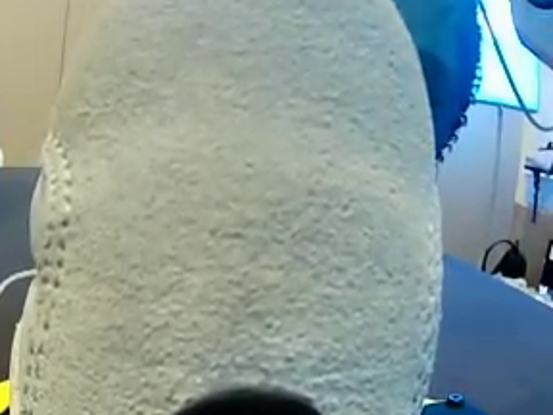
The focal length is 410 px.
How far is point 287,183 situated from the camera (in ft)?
0.172

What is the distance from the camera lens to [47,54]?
207.9 centimetres

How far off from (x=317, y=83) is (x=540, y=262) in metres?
3.116

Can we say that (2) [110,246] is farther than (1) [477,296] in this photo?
No

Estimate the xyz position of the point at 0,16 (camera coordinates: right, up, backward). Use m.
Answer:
(-1.702, 1.294, -1.971)

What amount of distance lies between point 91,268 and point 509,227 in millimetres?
3147

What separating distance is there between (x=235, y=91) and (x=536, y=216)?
314.4 cm

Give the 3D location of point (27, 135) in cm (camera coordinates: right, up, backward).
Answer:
(-151.8, 47.2, -215.2)

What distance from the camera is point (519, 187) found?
2685mm

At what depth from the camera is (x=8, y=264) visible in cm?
24.7

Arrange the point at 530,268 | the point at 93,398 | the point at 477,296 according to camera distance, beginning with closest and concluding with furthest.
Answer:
the point at 93,398
the point at 477,296
the point at 530,268

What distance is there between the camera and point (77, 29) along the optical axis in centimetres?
208.3

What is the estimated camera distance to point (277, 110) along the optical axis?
0.055m

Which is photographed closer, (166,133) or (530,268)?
(166,133)

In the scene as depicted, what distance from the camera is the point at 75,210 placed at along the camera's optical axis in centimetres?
5.0

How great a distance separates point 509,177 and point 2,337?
307.4 centimetres

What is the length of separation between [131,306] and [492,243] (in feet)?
9.652

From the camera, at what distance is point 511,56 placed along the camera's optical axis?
1598 millimetres

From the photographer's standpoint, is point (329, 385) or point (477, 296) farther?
point (477, 296)

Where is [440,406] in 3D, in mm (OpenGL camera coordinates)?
(41, -45, -82)

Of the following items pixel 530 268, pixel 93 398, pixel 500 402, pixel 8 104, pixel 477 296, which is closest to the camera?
pixel 93 398

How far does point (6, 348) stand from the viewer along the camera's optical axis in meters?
0.146

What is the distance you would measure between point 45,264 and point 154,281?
0.056 feet
